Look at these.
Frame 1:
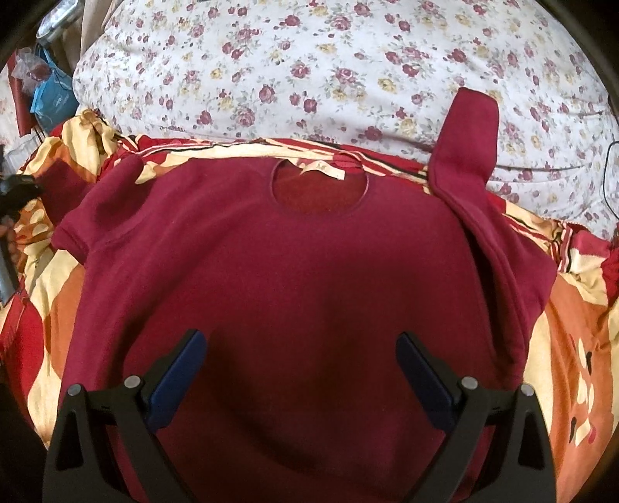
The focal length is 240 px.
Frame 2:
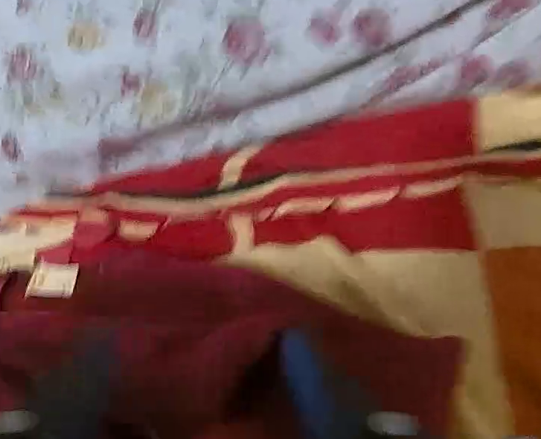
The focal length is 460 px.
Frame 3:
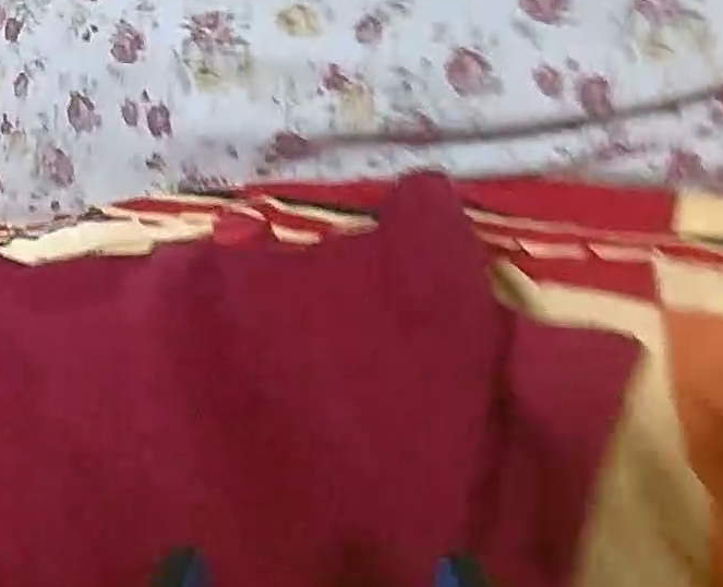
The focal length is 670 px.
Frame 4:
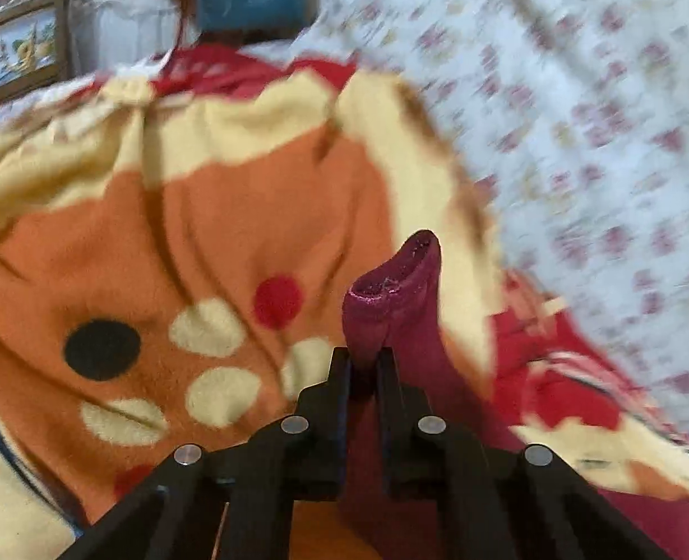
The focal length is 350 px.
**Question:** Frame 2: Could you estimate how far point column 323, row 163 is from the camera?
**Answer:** 24.7 centimetres

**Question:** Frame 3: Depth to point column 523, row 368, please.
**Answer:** 22.3 centimetres

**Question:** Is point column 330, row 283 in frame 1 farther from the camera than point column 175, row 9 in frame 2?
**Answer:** No

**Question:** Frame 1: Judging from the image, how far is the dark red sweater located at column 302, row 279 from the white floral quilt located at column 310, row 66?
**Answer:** 29.6 centimetres

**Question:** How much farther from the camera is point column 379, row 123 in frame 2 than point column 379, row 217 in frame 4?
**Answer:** 3.4 centimetres

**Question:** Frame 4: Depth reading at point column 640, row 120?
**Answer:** 22.2 centimetres

